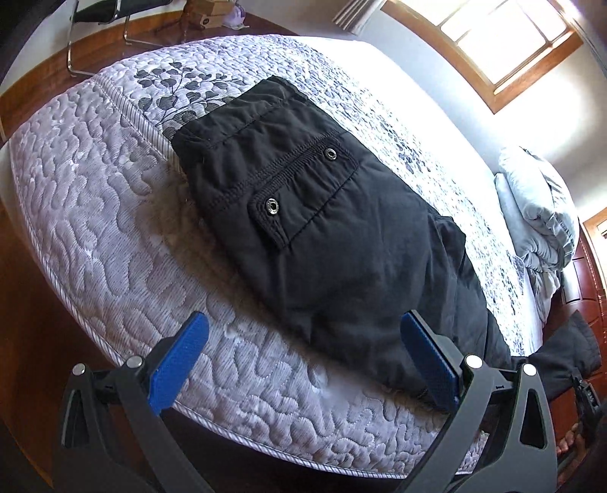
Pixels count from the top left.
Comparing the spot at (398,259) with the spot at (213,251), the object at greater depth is the spot at (398,259).
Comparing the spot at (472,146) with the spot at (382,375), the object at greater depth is the spot at (472,146).
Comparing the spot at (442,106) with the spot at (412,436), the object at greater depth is the spot at (442,106).
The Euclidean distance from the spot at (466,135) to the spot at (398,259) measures 215 centimeters.
